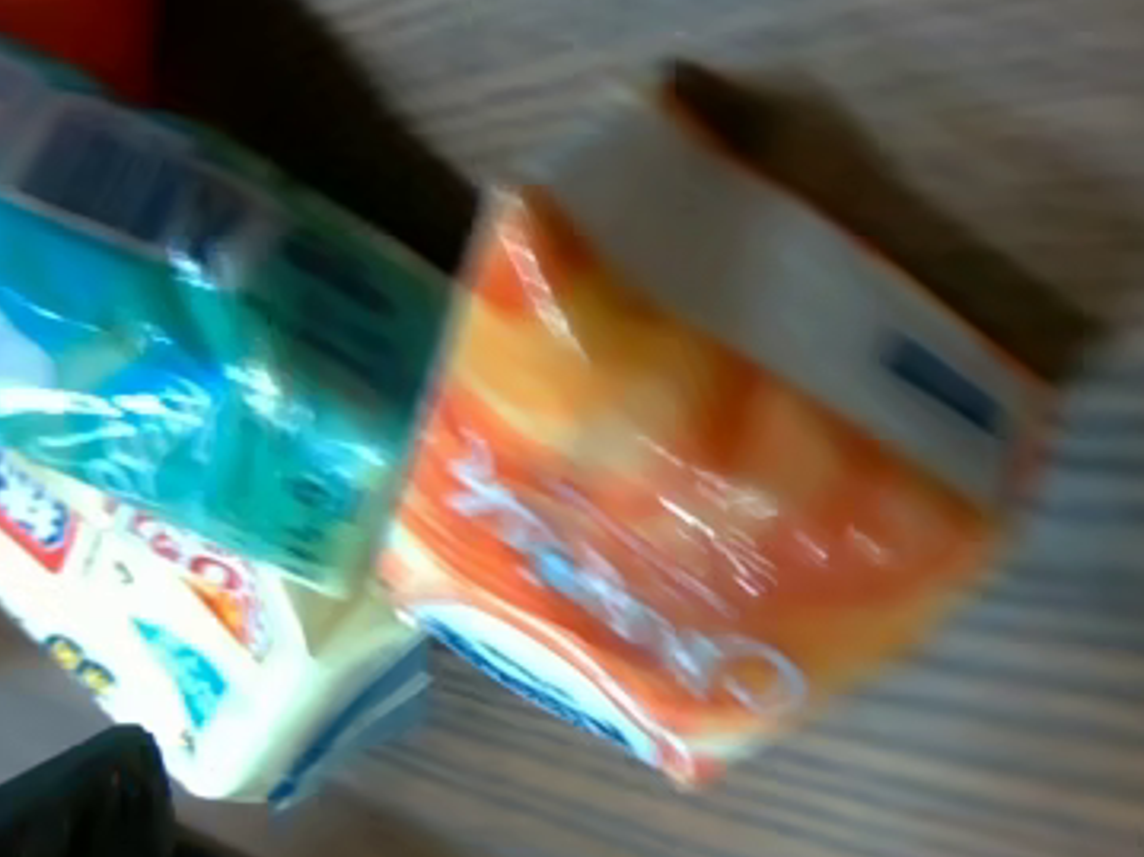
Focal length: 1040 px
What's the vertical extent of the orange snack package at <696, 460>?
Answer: 0.03 m.
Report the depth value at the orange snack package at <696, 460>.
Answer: 0.09 m.
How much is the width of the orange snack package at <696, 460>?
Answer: 0.05 m.
